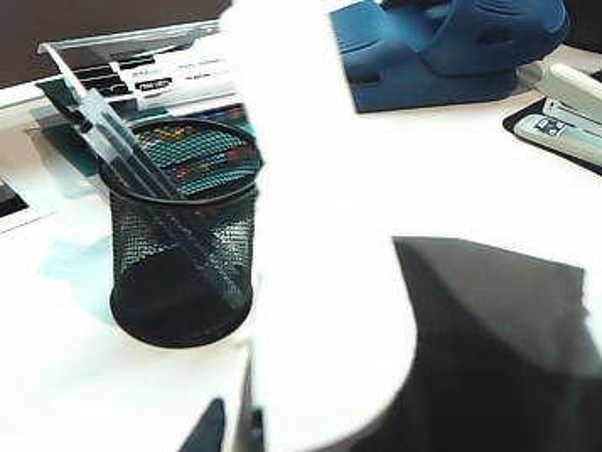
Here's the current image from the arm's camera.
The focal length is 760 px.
Along the approach direction, how far is the pen holder at (182, 250) past the fingertips?
[A] 28.3 cm [B] 17.6 cm [C] 11.0 cm [D] 45.3 cm
Answer: A
For the next grasp on the pen holder at (182, 250), shift left or shift right?
[A] left [B] right
Answer: A
